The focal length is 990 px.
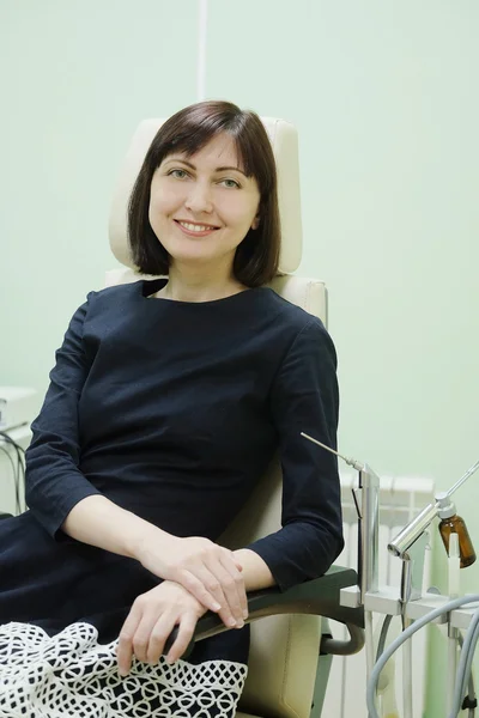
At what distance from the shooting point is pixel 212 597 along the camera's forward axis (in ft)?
4.02

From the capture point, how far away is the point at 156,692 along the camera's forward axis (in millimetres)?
1230

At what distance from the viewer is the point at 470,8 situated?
2133 millimetres

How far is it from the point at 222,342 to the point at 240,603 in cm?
41

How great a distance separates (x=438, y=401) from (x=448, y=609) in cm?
104

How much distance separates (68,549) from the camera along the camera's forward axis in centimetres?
143

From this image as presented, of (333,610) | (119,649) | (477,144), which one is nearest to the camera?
(119,649)

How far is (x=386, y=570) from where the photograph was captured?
221 cm

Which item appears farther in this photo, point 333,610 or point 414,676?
point 414,676

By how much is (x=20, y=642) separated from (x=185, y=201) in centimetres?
68

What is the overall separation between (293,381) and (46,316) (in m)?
1.25

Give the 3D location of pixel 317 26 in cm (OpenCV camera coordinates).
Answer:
(18, -75, 224)

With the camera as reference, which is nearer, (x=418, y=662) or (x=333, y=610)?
(x=333, y=610)

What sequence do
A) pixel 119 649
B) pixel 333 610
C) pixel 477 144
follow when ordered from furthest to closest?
pixel 477 144 > pixel 333 610 > pixel 119 649

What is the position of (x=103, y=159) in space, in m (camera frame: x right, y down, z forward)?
(-0.34, -0.49, 2.45)

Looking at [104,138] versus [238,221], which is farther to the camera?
[104,138]

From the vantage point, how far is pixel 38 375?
8.34 ft

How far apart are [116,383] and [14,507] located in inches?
36.5

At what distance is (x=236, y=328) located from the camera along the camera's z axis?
1491mm

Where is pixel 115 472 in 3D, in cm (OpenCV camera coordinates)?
(-18, 17, 147)

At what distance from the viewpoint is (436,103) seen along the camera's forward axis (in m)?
2.17

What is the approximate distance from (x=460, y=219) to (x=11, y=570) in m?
1.26

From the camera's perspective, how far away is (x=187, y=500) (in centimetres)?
144
